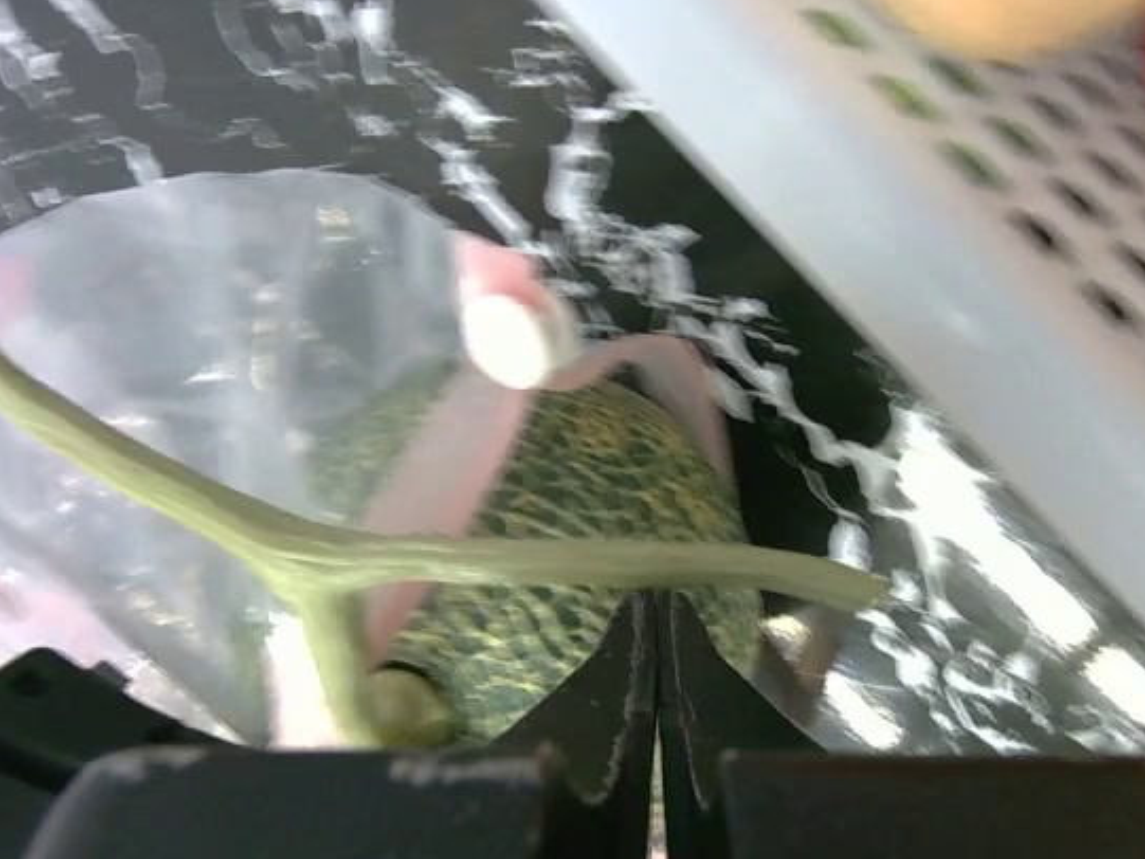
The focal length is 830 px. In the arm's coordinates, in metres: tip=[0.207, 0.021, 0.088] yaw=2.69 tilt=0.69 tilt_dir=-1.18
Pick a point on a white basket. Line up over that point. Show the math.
White basket: pixel (1093, 288)
Spot straight below the gripper: (825, 462)
Gap right in the image ~ 0.061 m
Gap up in the image ~ 0.065 m
Image right, in the arm's axes = (cos(yaw), sin(yaw)) = (cos(2.69), sin(2.69)) = (-0.900, 0.436)
Image up, in the arm's axes = (-sin(yaw), cos(yaw)) = (-0.436, -0.900)
Move = gap right * image right + gap up * image up = 0.061 * (-0.900, 0.436) + 0.065 * (-0.436, -0.900) = (-0.083, -0.032) m
New position = tip + move = (0.207, 0.021) + (-0.083, -0.032) = (0.124, -0.011) m
Length of the move = sqrt((-0.083)**2 + (-0.032)**2) = 0.089 m
Lined up before moving (within 0.02 m)? 0.089 >= 0.02, so no
